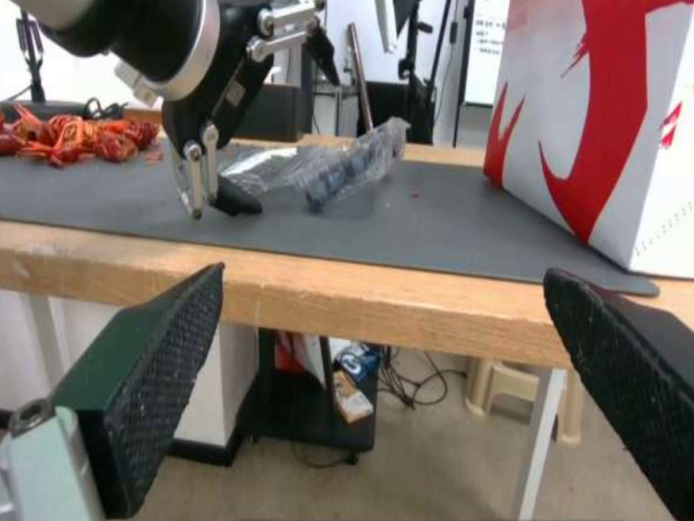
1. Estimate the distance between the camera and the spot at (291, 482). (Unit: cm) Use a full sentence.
From where the picture was taken, the spot at (291, 482) is about 111.6 centimeters away.
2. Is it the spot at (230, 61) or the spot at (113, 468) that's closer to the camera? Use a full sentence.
Between the spot at (230, 61) and the spot at (113, 468), the one more in the foreground is the spot at (113, 468).
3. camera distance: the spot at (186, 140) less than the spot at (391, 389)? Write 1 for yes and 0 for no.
1
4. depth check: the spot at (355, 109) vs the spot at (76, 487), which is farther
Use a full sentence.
Between the spot at (76, 487) and the spot at (355, 109), the one that lies farther from the camera is the spot at (355, 109).
